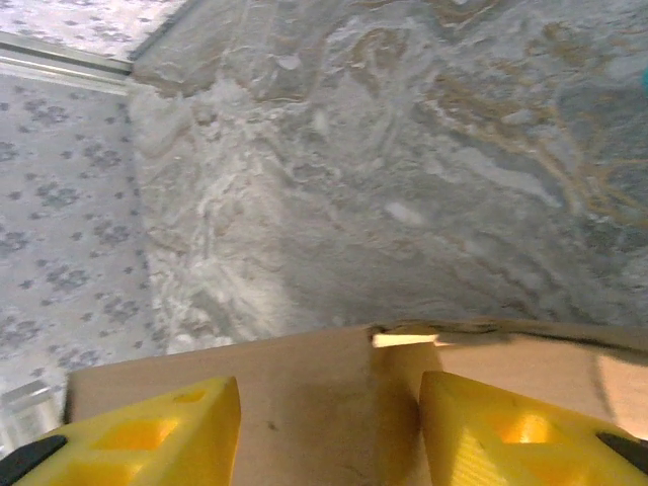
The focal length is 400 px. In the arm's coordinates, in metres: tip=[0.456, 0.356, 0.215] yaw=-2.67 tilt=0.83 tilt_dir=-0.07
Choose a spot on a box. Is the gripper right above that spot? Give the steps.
Box: at (329, 397)
Where the gripper would land: (338, 389)
Error right in the picture: about -0.003 m
Error up in the picture: about -0.003 m
Picture right, in the arm's axes = (cos(yaw), sin(yaw)) = (cos(-2.67), sin(-2.67)) = (-0.891, -0.454)
Picture up, in the arm's axes = (-sin(yaw), cos(yaw)) = (0.454, -0.891)
Move = error right * picture right + error up * picture up = -0.003 * (-0.891, -0.454) + (-0.003) * (0.454, -0.891) = (0.001, 0.004) m
Target = tip + move = (0.456, 0.356) + (0.001, 0.004) = (0.457, 0.360) m
Length of the move = sqrt(0.001^2 + 0.004^2) = 0.004 m
Lined up (within 0.02 m)? 0.004 < 0.02, so yes
